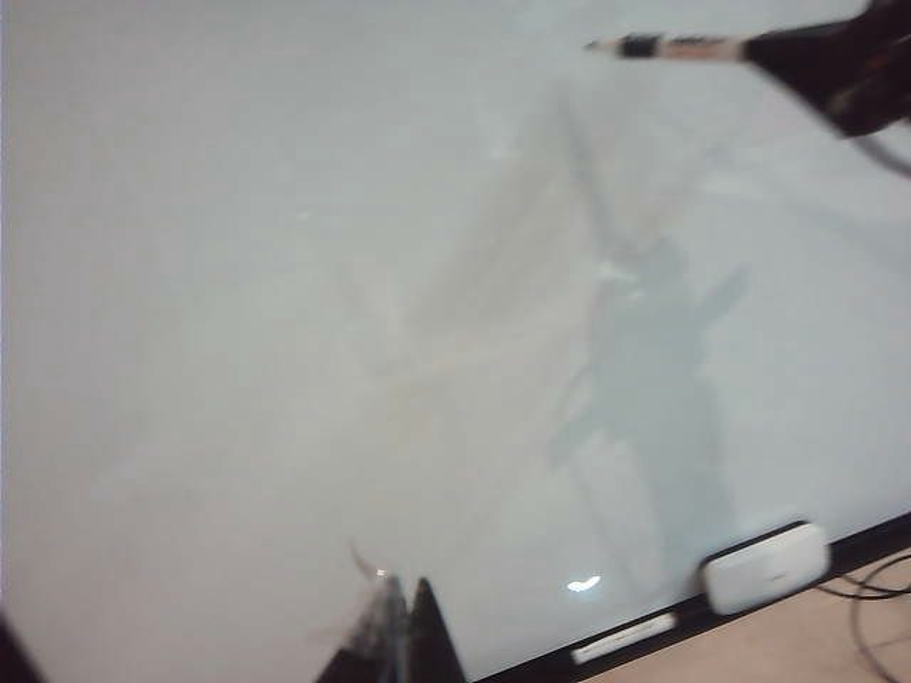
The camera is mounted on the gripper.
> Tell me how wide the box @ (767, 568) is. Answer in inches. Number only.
2.6
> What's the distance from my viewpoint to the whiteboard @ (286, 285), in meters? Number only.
0.506
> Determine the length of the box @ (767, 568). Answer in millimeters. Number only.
140
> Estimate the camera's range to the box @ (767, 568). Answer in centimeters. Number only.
65.2
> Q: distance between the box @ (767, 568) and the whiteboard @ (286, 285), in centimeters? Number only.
54.0
